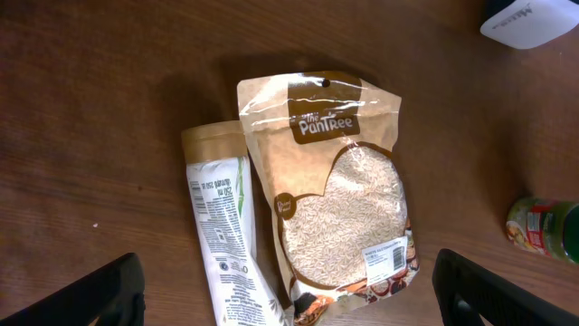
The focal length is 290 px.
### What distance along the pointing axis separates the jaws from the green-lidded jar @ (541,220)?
7.7 in

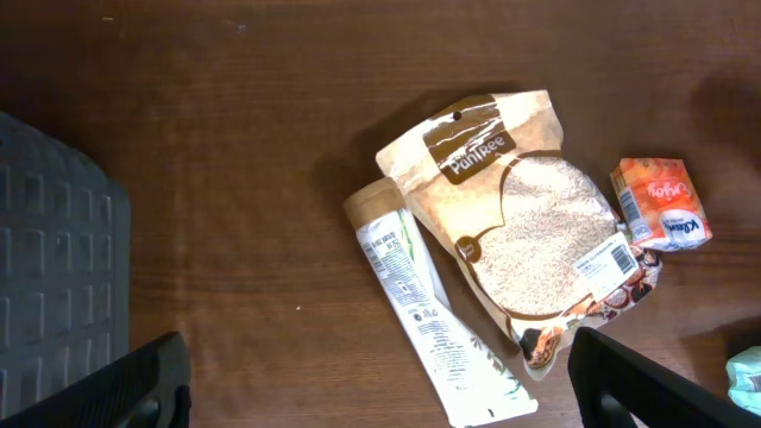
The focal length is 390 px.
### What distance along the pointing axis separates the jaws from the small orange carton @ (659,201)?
8.5 in

